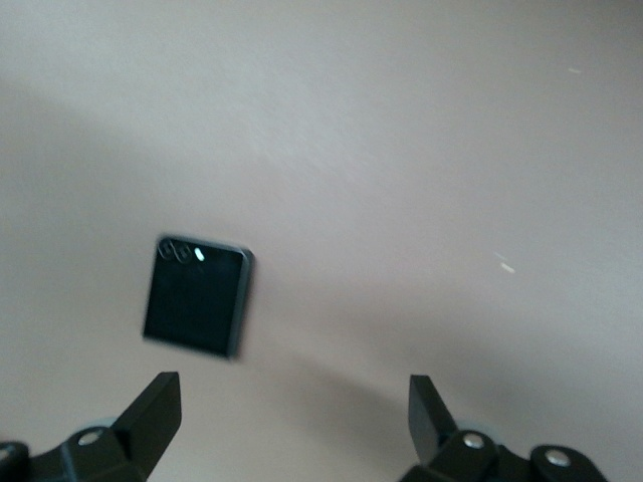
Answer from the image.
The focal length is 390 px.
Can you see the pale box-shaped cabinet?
No.

The black flip phone: how wide? Answer in metres. Answer not visible if you can't see it.
~0.078 m.

